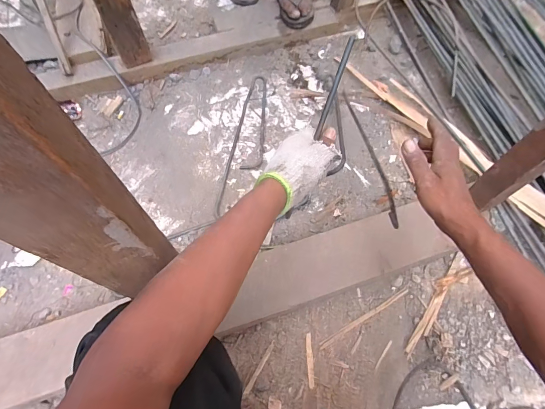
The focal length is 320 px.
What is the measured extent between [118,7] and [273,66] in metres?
0.40

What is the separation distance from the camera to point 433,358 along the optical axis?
1.955 ft

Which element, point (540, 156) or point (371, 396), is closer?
point (540, 156)

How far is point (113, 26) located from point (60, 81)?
0.700 ft

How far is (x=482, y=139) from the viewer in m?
0.77

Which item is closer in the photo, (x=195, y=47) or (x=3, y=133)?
(x=3, y=133)

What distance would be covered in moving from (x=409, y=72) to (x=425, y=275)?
0.58 m

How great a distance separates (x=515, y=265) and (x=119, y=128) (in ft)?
2.82

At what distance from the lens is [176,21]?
998 millimetres

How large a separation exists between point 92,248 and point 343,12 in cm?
97.3

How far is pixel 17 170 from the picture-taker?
0.511 feet

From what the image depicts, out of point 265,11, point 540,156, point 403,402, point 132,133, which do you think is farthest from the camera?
point 265,11

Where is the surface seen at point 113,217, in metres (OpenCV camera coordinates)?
(-0.111, 0.009, 0.222)

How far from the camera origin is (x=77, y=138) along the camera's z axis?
0.20 metres

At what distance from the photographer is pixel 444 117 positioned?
76.0cm

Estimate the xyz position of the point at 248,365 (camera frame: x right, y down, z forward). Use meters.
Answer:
(-0.045, 0.302, 0.601)

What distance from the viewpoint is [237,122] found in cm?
83.8

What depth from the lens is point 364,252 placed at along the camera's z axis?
0.62 meters

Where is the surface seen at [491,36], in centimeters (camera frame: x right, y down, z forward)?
(54.5, -41.7, 78.9)

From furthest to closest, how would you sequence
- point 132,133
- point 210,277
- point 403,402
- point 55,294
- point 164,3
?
1. point 164,3
2. point 132,133
3. point 55,294
4. point 403,402
5. point 210,277

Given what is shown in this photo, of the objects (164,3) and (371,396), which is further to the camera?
(164,3)

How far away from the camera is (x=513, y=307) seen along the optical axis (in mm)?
339

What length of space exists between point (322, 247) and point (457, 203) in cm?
28.3
